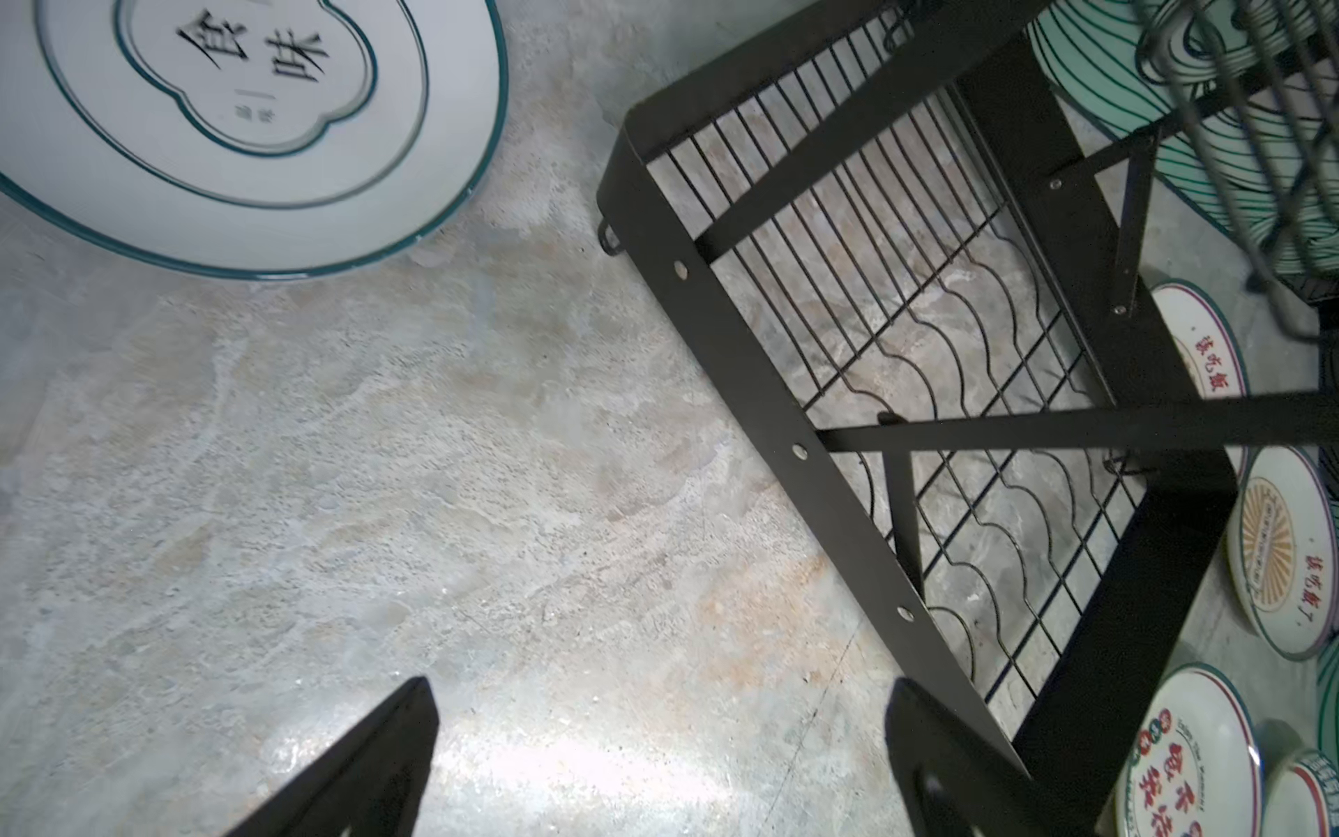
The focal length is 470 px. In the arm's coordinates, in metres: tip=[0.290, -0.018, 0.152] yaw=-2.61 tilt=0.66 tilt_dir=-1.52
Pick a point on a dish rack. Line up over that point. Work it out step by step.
Dish rack: pixel (740, 364)
Spot straight below the gripper: (555, 573)
Offset right in the image ~ 0.074 m
Offset up in the image ~ 0.090 m
Image right, in the arm's axes = (cos(yaw), sin(yaw)) = (cos(-2.61), sin(-2.61)) = (-0.862, -0.507)
Image up, in the arm's axes = (-sin(yaw), cos(yaw)) = (0.507, -0.862)
Move = offset right * image right + offset up * image up = 0.074 * (-0.862, -0.507) + 0.090 * (0.507, -0.862) = (-0.018, -0.115) m
Target = tip + move = (0.290, -0.018) + (-0.018, -0.115) = (0.272, -0.133) m
Distance to move = sqrt((-0.018)**2 + (-0.115)**2) = 0.116 m
Lined up before the move (within 0.02 m)? 0.116 >= 0.02, so no
